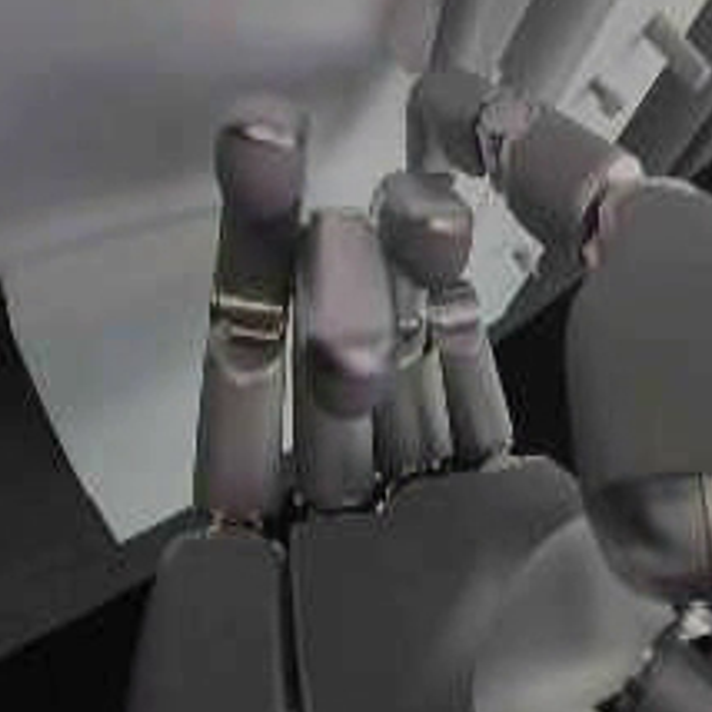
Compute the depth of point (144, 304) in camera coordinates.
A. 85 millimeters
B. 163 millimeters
B. 163 millimeters
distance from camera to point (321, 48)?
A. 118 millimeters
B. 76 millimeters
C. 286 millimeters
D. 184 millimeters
A. 118 millimeters
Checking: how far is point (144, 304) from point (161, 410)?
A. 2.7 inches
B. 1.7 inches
A. 2.7 inches
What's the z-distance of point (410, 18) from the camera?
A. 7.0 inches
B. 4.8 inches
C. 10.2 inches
B. 4.8 inches
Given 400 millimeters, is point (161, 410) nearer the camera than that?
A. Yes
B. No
A. Yes
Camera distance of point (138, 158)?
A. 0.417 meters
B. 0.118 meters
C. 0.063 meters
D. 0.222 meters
B. 0.118 meters
